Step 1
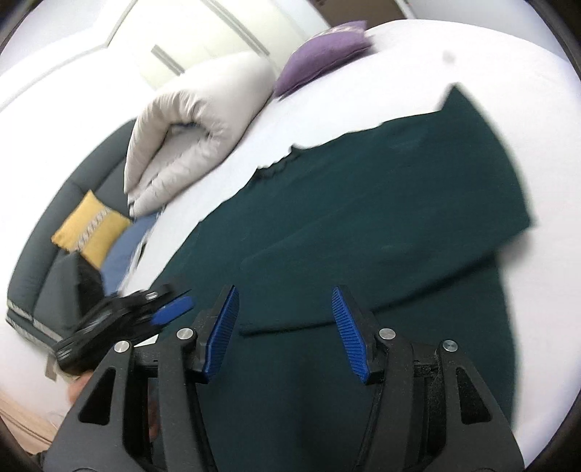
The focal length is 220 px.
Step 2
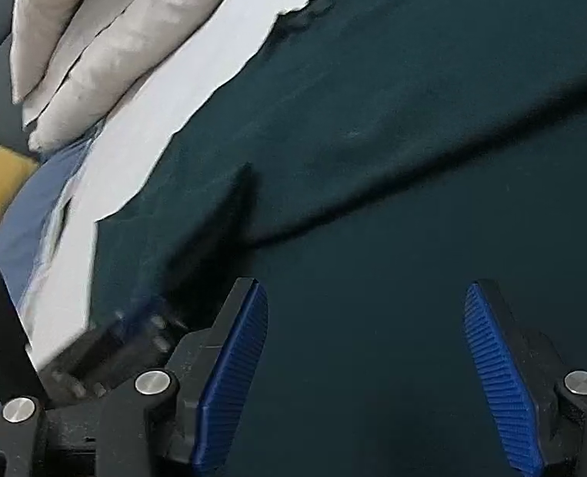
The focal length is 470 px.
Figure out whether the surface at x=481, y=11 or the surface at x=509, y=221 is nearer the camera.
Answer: surface at x=509, y=221
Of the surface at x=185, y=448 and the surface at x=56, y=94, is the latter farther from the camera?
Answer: yes
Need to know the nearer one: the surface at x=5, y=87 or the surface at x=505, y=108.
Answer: surface at x=505, y=108
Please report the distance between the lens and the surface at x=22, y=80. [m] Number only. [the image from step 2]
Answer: 1.062
